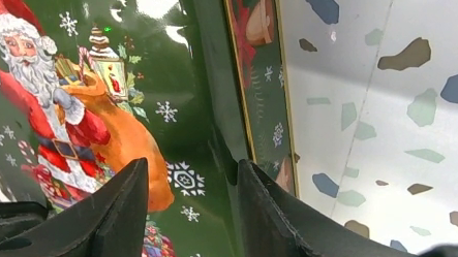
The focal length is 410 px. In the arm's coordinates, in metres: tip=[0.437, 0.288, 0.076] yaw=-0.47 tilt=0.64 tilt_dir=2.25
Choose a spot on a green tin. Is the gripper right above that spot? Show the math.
Green tin: pixel (98, 43)
Where the gripper would land: (193, 166)
Offset right in the image ~ -0.036 m
Offset up in the image ~ 0.041 m
Image right, in the arm's axes = (cos(yaw), sin(yaw)) = (cos(-0.47), sin(-0.47)) = (0.892, -0.453)
Image up, in the arm's axes = (-sin(yaw), cos(yaw)) = (0.453, 0.892)
Move = offset right * image right + offset up * image up = -0.036 * (0.892, -0.453) + 0.041 * (0.453, 0.892) = (-0.014, 0.053) m
New position = tip + move = (0.437, 0.288) + (-0.014, 0.053) = (0.423, 0.341) m
Distance to move = sqrt((-0.014)**2 + 0.053**2) = 0.055 m
Lined up (within 0.02 m)? 0.055 >= 0.02, so no
